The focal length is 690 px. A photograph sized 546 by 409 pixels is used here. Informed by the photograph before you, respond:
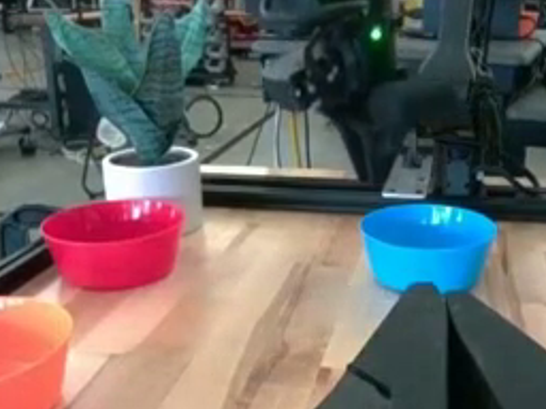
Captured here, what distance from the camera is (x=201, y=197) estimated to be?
2.066 feet

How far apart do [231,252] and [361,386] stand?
47.7 cm

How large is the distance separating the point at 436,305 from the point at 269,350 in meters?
0.332

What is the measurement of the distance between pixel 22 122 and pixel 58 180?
69.9 centimetres

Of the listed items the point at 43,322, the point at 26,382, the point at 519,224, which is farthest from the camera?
the point at 519,224

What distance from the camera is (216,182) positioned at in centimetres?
69.1

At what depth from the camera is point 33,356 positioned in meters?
0.416

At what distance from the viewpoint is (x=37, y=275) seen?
541 millimetres

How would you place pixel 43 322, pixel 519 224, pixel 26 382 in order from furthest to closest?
pixel 519 224
pixel 43 322
pixel 26 382

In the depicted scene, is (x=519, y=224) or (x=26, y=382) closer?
(x=26, y=382)

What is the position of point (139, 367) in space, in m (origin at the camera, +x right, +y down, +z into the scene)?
(-0.074, 0.094, 0.416)

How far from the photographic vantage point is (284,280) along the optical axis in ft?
1.628

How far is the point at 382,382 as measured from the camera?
2.84 inches

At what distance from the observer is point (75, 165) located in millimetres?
3539

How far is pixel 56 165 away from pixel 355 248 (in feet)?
10.553

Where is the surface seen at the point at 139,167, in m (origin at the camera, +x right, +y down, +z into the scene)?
(-0.117, -0.034, 0.653)

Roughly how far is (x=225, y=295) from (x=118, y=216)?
0.489 ft

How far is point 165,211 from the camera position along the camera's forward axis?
1.890ft

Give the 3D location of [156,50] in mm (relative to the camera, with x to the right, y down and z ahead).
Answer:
(-98, -136, 629)

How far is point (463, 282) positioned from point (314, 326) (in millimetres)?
109

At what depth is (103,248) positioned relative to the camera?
49.2 centimetres
